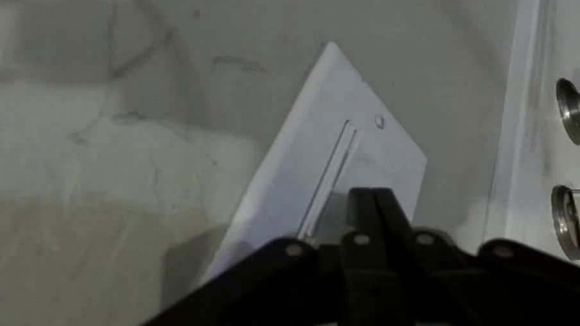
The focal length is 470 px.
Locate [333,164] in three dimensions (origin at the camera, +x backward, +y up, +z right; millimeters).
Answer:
(-190, -1, 17)

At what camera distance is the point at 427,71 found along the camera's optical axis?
0.267m

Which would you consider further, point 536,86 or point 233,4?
point 536,86

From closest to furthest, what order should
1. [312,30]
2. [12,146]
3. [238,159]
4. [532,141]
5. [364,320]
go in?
[364,320] → [12,146] → [238,159] → [312,30] → [532,141]

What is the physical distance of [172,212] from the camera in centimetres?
13.7

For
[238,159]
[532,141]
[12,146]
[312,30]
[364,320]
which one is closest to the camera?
[364,320]

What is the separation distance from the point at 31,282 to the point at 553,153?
16.89 inches

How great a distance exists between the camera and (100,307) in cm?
11.6

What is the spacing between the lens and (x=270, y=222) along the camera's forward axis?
0.526 ft

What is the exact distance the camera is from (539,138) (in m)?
0.389

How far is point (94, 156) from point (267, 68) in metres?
0.077

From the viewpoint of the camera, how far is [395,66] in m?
0.244

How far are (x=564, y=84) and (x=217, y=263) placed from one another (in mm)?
471

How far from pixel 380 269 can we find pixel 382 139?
0.383 ft

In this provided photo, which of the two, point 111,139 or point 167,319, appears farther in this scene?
point 111,139

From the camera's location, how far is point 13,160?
0.112 meters

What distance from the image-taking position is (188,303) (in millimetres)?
100

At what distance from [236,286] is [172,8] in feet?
0.316

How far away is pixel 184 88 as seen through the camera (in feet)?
0.495

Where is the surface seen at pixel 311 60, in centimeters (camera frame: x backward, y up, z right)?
(-19.8, 4.3, 0.9)

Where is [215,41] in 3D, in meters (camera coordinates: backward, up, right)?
(-0.165, 0.042, -0.026)

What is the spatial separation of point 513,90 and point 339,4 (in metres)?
0.187
